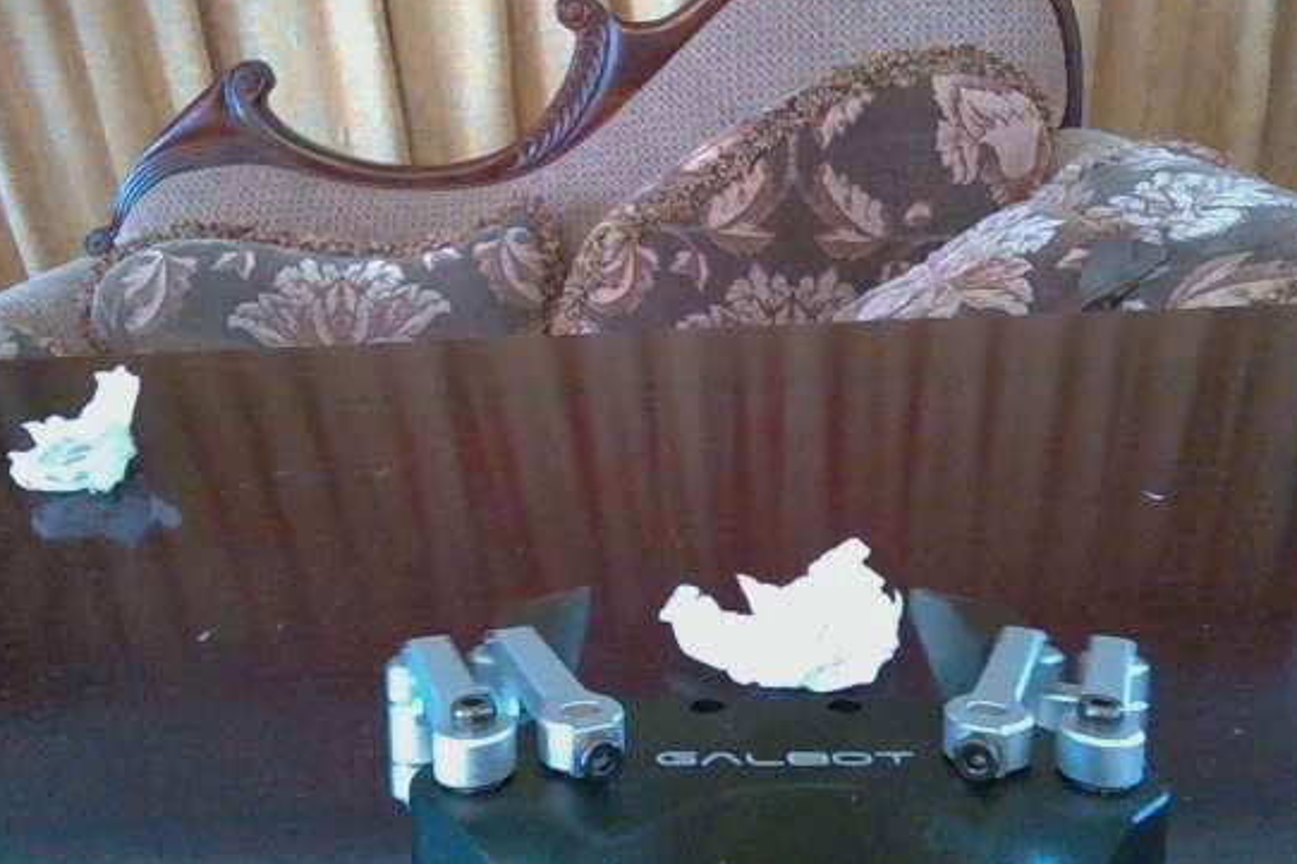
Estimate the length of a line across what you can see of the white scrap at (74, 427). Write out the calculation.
Physical size ≈ 3.9 cm
Edges: (26, 426), (131, 430)
Size in the image = sqrt((131 - 26)^2 + (430 - 426)^2) = 105 px
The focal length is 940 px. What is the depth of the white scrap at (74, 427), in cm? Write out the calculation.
Depth = focal length * physical size / size in the image = 940 * 3.9 / 105 = 34.9 cm
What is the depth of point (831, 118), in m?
1.295
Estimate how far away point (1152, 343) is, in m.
0.408
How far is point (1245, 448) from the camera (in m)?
0.319
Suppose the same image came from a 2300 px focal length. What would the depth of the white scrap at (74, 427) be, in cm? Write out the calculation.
Depth = focal length * physical size / size in the image = 2300 * 3.9 / 105 = 85.4 cm
